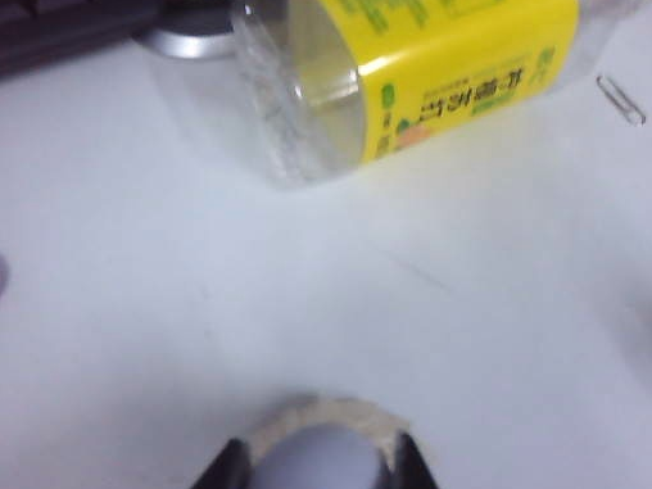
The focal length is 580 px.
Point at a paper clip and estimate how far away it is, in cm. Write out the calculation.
Position in the image: (621, 100)
Endpoints: (597, 76), (644, 125)
Size in pixels = √((644 − 597)² + (125 − 76)²) = 68 px
Actual size ≈ 2.9 cm
Depth = focal length × actual size / size in pixels = 580 × 2.9 / 68 = 24.7 cm
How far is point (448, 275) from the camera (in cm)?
20.1
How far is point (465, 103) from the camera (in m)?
0.20
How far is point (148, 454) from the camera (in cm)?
16.4
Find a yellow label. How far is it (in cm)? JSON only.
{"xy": [433, 40], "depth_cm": 17.8}
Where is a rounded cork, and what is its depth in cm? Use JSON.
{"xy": [315, 481], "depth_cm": 8.9}
